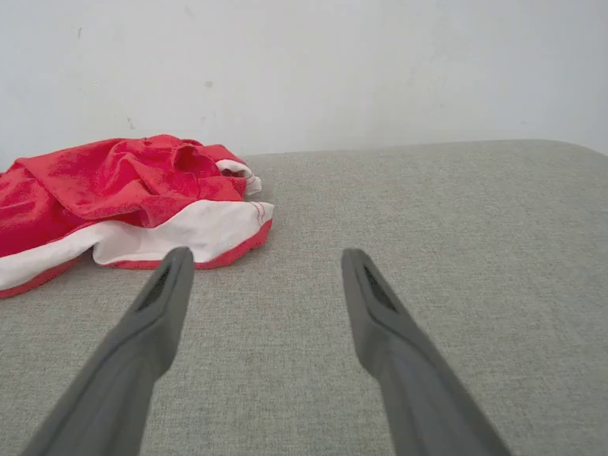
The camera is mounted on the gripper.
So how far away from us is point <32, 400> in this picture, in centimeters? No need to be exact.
18 cm.

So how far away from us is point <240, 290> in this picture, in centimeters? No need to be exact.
24 cm.

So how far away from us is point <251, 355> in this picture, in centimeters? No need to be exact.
21 cm.

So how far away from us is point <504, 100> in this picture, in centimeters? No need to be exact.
54 cm.

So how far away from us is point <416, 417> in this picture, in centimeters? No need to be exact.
7 cm.

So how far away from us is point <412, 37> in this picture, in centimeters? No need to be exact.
48 cm.

